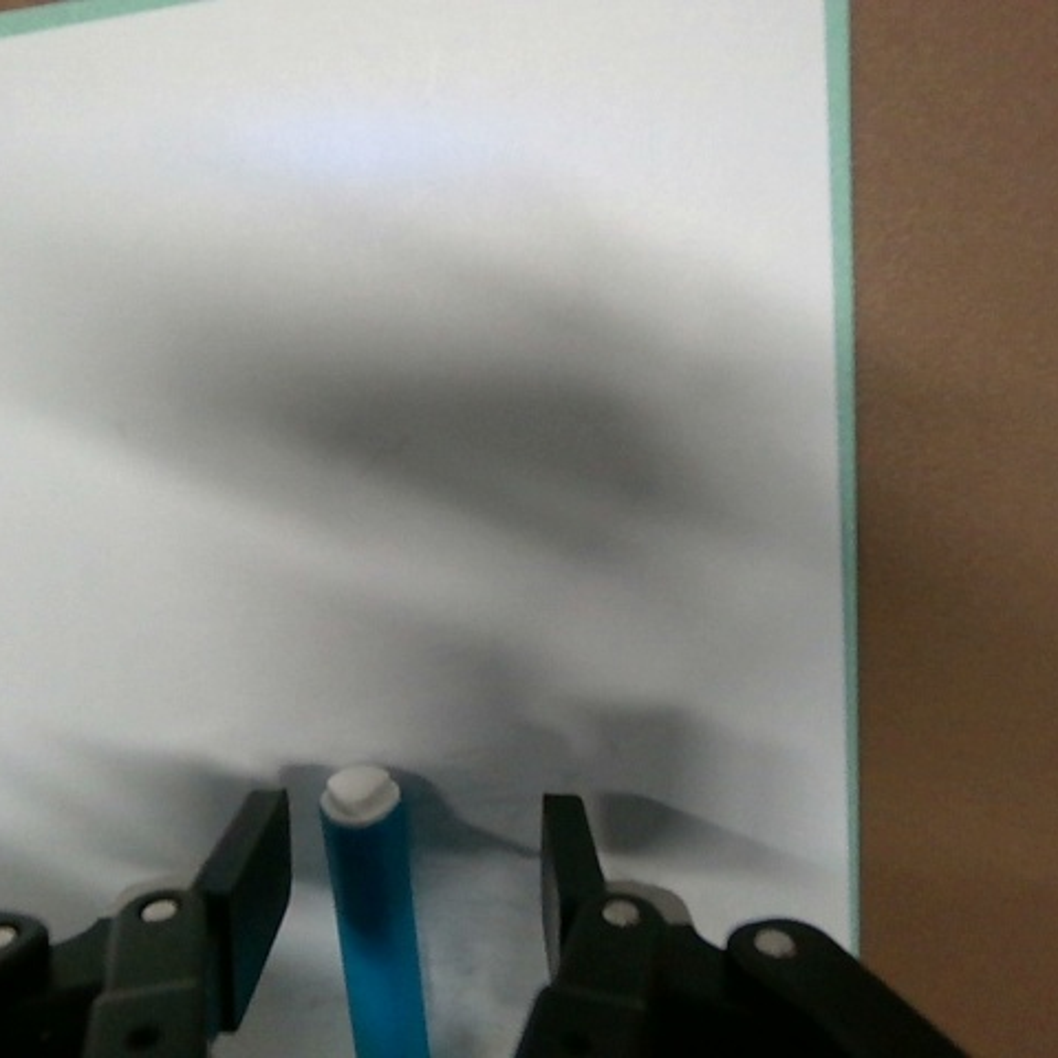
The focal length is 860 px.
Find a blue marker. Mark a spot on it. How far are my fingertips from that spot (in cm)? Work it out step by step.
Where the fingertips would meet: pixel (420, 843), depth ~ 16.4 cm
Blue marker: pixel (373, 924), depth ~ 16.3 cm
Forward = object depth - fingertip depth = 16.3 - 16.4 = -0.1 cm
Right of the fingertips ~ -0.9 cm
Down from the fingertips ~ 1.5 cm
Distance = sqrt(forward**2 + right**2 + down**2) = sqrt((-0.1)**2 + (-0.9)**2 + 1.5**2) = 1.8 cm
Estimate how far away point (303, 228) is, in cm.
14.3
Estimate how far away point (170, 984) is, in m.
0.099
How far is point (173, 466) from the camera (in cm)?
15.5
